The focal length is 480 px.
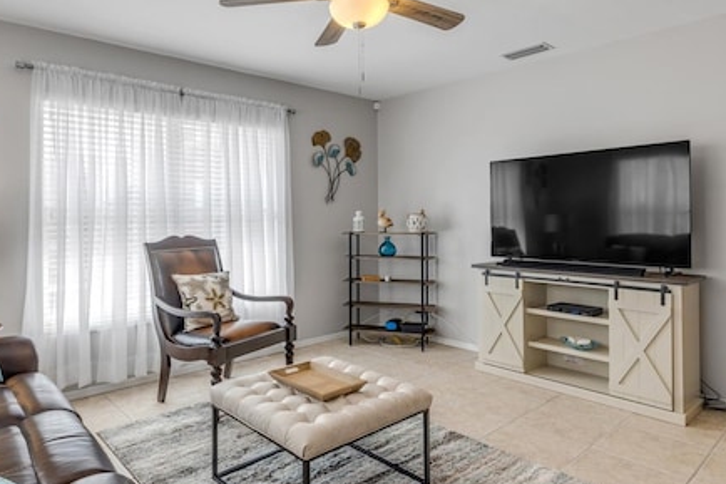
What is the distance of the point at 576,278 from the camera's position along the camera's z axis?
11.6 ft

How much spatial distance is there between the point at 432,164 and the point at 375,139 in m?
0.84

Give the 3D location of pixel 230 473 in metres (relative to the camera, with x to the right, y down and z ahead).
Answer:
(-0.67, 1.13, 2.38)

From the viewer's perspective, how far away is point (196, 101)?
12.5ft

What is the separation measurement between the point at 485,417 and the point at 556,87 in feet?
8.80

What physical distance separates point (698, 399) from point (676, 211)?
48.4 inches

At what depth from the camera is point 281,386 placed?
7.84 feet

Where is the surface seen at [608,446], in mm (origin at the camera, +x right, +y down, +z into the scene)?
(1341, 1125, 2846)

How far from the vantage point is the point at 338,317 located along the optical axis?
16.8ft

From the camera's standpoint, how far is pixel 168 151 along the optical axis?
12.0 ft

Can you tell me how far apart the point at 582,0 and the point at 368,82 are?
2128mm

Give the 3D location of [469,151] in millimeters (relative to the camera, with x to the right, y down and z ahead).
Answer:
(987, -869, 4649)

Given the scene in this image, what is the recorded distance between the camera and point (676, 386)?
316 centimetres

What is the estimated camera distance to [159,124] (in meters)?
3.59

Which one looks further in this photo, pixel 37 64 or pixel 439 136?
pixel 439 136

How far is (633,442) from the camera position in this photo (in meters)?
2.89

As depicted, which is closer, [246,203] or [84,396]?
[84,396]

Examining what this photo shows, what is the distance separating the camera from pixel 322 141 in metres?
4.83

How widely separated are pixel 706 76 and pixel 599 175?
89cm

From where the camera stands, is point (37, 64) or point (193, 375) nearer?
point (37, 64)

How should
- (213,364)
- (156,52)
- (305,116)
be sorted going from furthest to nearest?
(305,116) → (156,52) → (213,364)

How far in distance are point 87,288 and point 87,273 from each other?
11 cm

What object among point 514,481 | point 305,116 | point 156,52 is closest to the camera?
point 514,481
